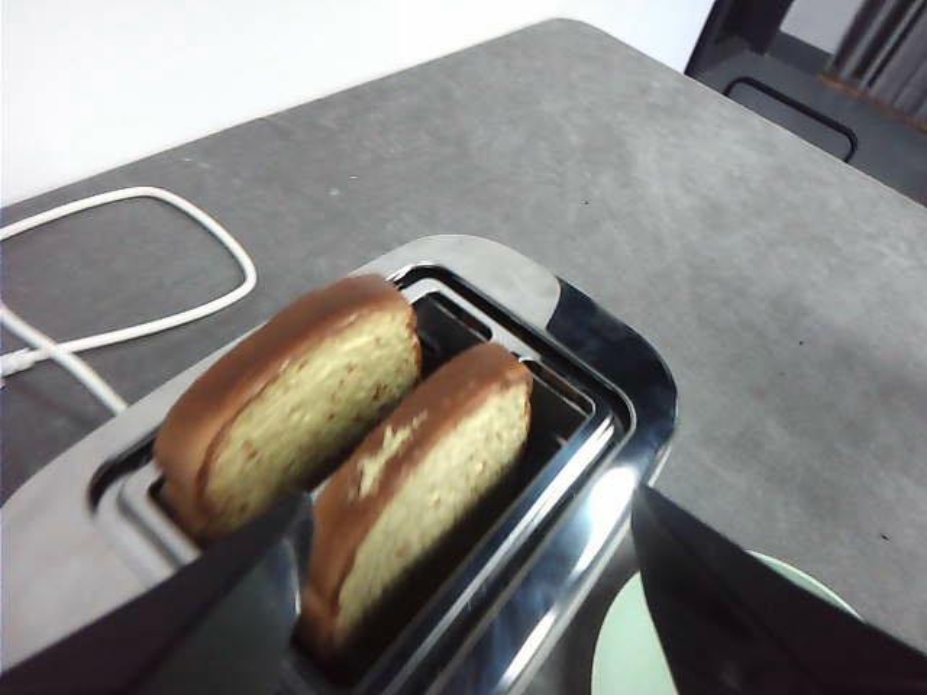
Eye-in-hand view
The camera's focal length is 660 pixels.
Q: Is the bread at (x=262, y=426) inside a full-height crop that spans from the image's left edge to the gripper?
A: yes
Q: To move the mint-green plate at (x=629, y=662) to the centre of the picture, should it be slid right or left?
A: left
